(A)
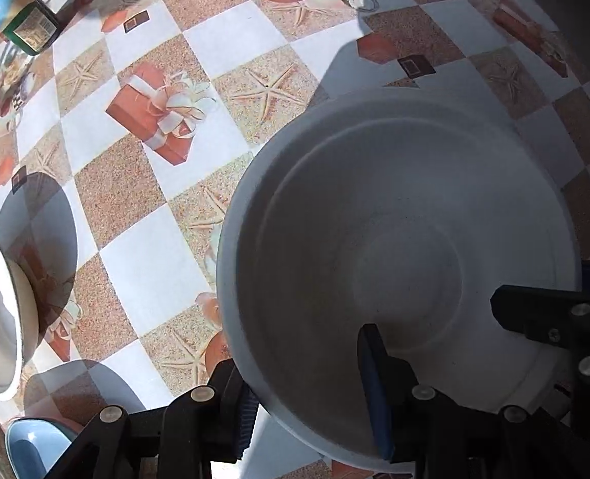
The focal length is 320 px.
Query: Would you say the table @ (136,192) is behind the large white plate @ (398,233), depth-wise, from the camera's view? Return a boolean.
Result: true
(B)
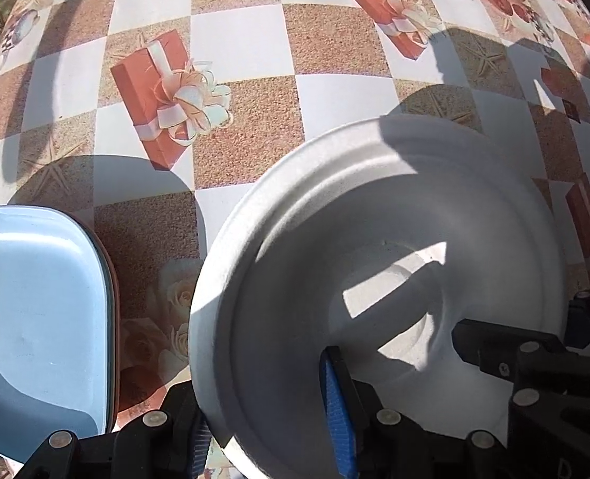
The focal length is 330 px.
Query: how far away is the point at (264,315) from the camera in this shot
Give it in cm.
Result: 11.0
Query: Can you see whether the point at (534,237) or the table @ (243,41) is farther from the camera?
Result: table @ (243,41)
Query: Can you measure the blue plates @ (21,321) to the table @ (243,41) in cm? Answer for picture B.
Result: 20.1
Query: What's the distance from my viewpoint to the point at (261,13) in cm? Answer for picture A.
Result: 19.8
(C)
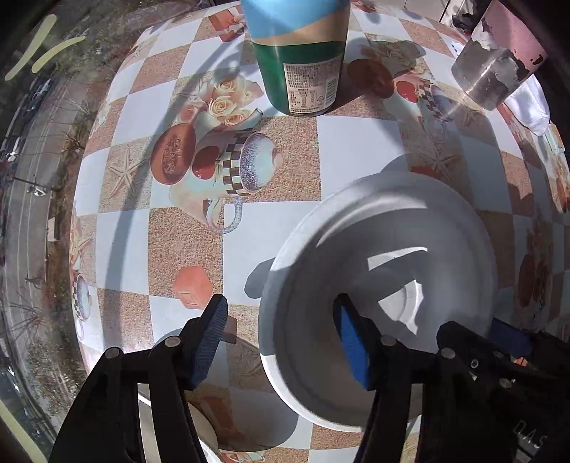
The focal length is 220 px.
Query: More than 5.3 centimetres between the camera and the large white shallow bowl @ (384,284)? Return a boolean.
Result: true
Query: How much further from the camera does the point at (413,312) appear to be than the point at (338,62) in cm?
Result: 3.1
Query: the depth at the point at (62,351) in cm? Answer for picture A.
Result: 18.4
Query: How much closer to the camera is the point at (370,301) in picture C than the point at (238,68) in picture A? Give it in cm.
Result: 7.4
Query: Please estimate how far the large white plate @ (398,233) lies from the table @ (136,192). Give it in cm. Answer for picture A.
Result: 16.5
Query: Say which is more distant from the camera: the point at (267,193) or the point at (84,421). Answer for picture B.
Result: point at (84,421)
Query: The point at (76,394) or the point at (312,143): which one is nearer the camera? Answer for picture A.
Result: point at (312,143)
